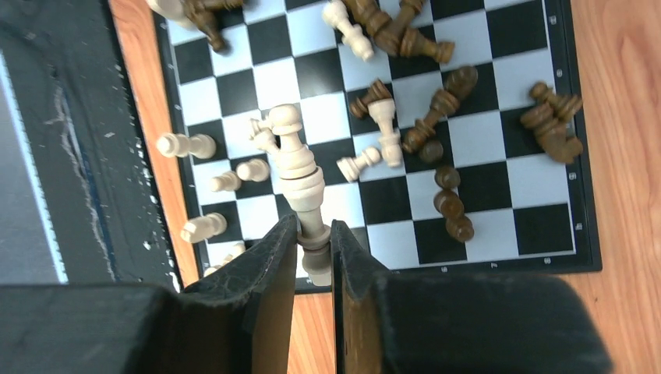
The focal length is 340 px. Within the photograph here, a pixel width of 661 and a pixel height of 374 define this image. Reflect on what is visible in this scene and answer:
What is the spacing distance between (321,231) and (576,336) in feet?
0.367

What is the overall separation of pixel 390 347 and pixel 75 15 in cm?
38.8

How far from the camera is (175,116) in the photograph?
0.263 metres

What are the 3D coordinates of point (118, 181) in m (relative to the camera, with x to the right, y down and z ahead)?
(-0.189, -0.003, 0.301)

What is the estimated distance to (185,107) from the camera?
0.260 meters

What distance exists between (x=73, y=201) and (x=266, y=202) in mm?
200

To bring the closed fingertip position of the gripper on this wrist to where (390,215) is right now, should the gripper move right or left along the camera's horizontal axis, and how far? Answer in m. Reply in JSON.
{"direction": "right", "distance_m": 0.050}

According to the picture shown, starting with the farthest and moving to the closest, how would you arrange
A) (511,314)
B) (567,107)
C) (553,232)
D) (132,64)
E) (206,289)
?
(132,64) → (553,232) → (567,107) → (206,289) → (511,314)

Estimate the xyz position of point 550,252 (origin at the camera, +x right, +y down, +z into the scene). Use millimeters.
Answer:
(142, 43, 211)

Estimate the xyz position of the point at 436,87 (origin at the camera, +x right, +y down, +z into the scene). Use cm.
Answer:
(7.1, -6.4, 21.8)

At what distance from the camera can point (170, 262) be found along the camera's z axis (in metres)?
0.296

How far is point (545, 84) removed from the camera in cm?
19.6

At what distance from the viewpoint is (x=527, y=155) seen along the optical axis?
0.686ft

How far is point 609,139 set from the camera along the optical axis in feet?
0.696

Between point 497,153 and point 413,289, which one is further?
point 497,153

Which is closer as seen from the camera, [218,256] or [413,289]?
[413,289]

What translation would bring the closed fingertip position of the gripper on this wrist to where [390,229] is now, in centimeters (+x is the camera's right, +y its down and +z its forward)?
(5.0, 1.3, 8.3)

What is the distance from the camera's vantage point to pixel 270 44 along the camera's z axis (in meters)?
0.240

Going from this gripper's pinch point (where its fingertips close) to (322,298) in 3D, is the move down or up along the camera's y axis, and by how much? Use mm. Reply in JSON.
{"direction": "down", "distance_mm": 72}

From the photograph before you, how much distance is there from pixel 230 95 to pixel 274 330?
0.680ft

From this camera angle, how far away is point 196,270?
0.950 ft

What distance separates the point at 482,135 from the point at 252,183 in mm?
164

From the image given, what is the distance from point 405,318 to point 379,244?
0.682 ft

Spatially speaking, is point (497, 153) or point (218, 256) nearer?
point (497, 153)

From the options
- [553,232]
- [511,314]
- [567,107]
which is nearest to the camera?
[511,314]

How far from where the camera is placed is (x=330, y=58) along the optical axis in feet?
0.759

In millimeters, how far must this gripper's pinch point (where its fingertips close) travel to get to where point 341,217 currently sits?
92
